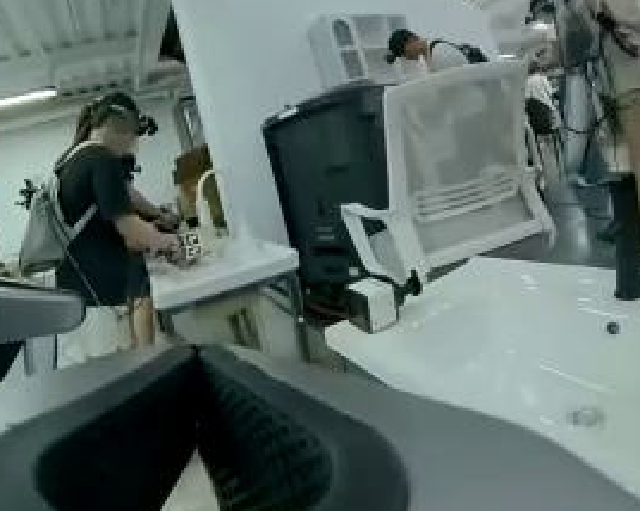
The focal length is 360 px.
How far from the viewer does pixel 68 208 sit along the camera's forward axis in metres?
1.19

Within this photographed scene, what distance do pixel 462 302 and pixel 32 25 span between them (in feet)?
12.18

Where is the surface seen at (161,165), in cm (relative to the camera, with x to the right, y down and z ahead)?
(-170.2, -95.0, 359.6)

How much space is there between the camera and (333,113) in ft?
4.97

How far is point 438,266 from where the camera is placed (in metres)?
1.00

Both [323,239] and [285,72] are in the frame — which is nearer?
[323,239]

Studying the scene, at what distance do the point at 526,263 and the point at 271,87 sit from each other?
239.7cm

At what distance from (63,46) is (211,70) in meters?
2.63

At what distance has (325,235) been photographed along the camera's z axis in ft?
5.75

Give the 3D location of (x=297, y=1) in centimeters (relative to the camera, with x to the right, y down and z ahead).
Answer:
(-7.3, -213.4, 265.0)

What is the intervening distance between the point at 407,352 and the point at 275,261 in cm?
67.2

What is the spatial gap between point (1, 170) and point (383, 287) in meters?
4.58

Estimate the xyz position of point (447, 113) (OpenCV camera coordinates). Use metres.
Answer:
(0.346, -0.350, 0.923)

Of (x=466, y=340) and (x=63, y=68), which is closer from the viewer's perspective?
(x=466, y=340)

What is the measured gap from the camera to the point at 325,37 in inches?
107.69

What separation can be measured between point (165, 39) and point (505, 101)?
3.46 m

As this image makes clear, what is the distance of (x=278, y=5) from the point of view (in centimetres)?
255.5

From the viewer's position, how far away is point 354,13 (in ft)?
9.68

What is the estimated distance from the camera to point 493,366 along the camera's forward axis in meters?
0.50

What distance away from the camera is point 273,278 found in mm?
1193

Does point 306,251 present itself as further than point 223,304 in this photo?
Yes

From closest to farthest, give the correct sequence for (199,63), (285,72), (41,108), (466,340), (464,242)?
(466,340)
(464,242)
(199,63)
(285,72)
(41,108)

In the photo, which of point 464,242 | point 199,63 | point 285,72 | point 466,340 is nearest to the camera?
point 466,340
